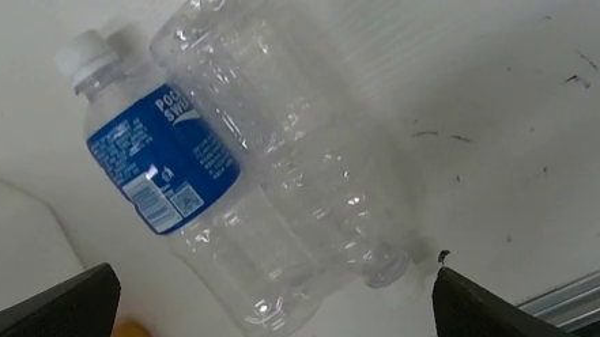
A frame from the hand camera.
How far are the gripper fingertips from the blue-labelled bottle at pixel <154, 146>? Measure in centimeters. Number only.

16.5

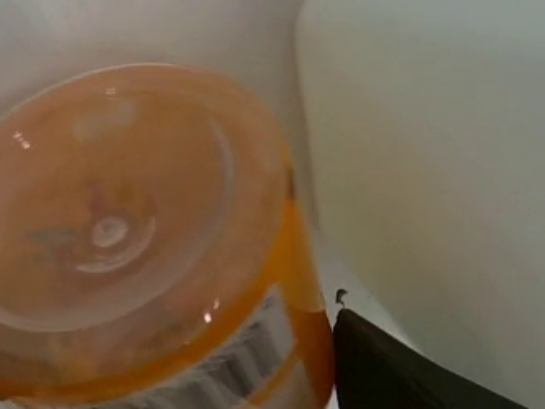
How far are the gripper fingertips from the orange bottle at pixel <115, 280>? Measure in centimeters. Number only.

5.1

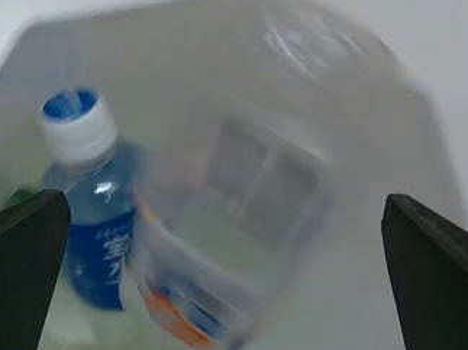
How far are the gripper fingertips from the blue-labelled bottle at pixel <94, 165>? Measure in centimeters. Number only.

13.5

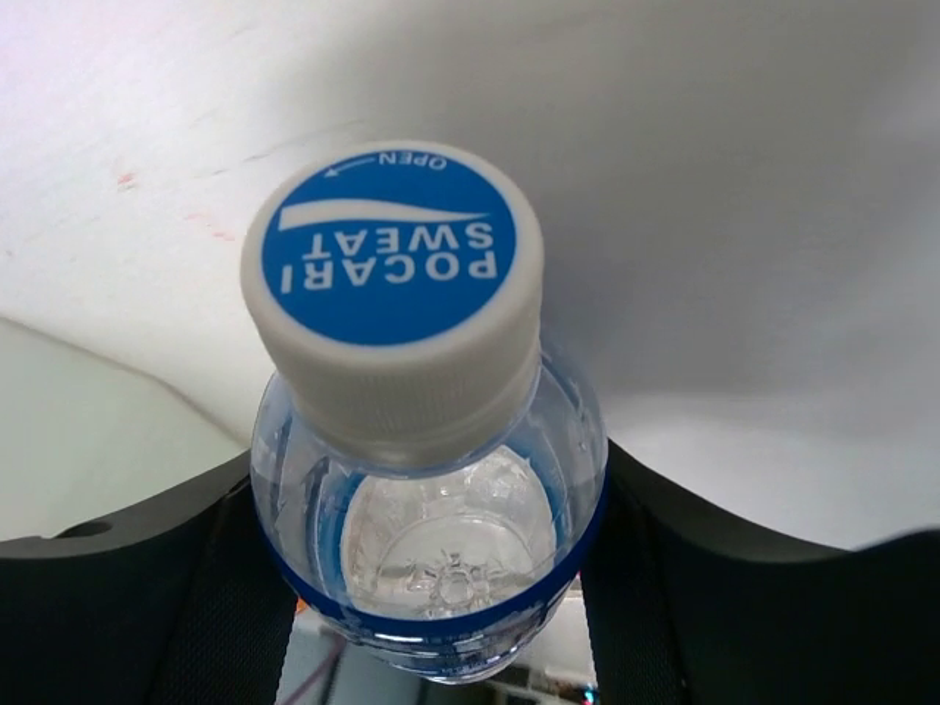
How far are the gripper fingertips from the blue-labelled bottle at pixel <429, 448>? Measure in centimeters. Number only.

7.3

